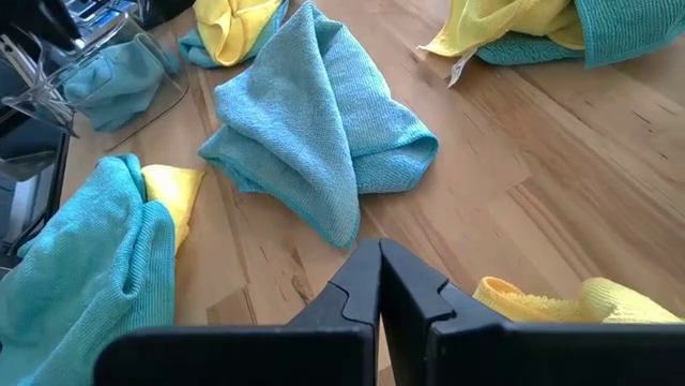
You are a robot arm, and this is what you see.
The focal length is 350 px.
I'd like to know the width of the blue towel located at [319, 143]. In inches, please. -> about 5 in
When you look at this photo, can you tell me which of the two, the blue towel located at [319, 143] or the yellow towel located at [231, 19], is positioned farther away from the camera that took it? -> the yellow towel
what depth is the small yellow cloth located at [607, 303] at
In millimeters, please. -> about 146 mm
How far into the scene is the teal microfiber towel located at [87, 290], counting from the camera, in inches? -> about 11 in
